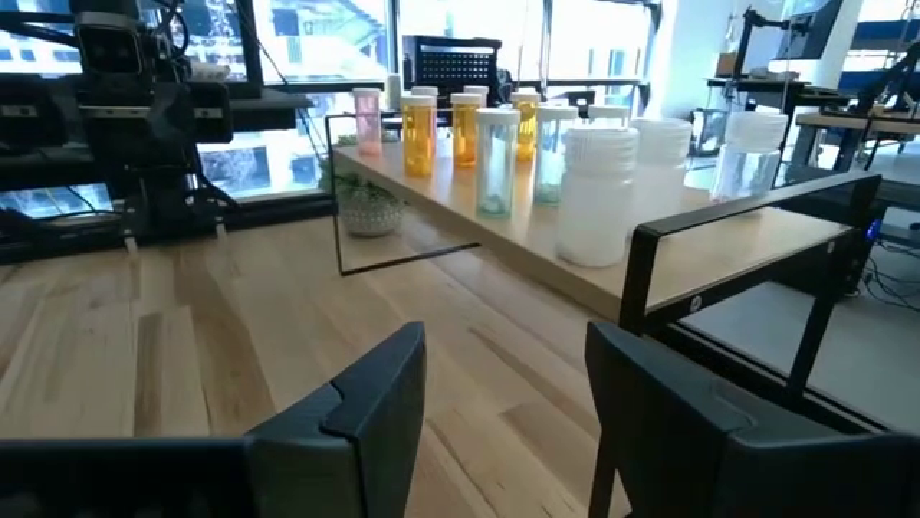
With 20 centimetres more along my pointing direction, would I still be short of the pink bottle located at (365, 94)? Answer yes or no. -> yes
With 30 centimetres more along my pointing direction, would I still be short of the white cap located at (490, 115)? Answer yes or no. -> no
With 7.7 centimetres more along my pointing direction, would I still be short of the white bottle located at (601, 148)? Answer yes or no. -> yes
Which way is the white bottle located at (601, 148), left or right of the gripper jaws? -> right
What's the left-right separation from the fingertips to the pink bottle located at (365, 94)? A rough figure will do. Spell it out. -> eleven centimetres to the left
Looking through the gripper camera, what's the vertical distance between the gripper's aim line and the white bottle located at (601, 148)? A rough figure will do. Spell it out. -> three centimetres up
